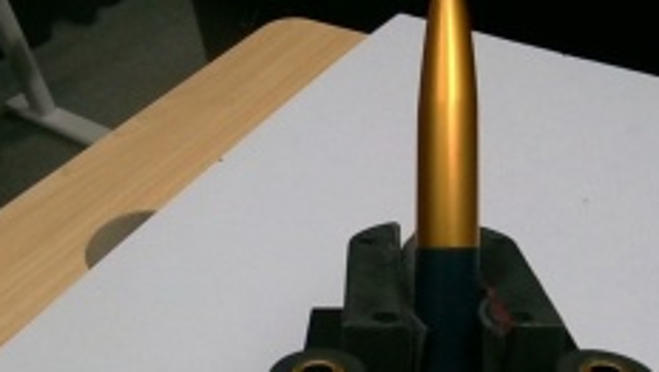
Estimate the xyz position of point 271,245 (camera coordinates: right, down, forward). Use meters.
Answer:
(-0.026, 0.027, 0.277)

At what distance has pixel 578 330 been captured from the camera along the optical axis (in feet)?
0.758

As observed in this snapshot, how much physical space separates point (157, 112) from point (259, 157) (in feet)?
0.376

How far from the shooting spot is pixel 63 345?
244 mm

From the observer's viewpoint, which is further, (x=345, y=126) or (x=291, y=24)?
(x=291, y=24)

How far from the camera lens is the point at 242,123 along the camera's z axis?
0.392 meters

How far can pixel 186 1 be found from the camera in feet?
7.107

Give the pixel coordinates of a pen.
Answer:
(447, 120)

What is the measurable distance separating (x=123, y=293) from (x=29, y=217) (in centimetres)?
11.1

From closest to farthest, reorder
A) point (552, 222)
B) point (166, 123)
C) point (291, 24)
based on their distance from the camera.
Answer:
point (552, 222)
point (166, 123)
point (291, 24)

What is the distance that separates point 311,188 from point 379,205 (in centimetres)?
3.6

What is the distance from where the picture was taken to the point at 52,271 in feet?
1.011

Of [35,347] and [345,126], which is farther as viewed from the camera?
[345,126]

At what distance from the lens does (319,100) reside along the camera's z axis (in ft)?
1.190

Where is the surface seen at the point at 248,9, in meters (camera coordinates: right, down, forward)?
(-0.144, -0.315, 1.160)

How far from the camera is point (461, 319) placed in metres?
0.084

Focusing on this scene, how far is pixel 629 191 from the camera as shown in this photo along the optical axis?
291 millimetres
